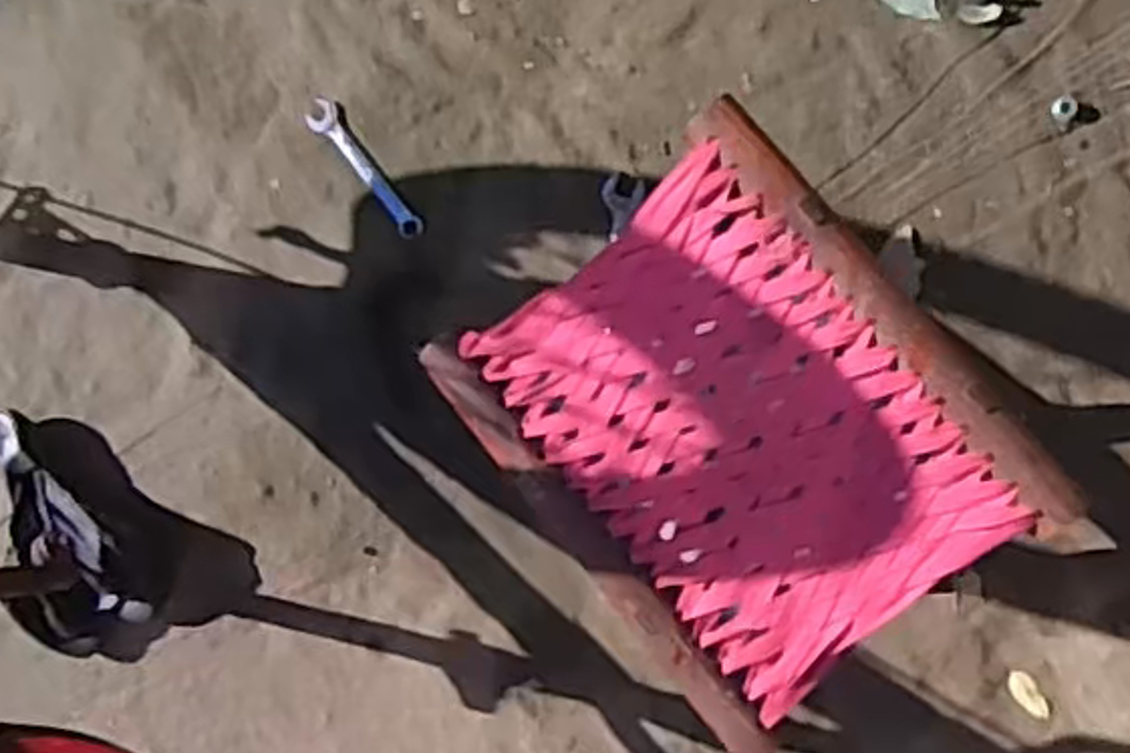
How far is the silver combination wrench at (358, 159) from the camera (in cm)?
106.4
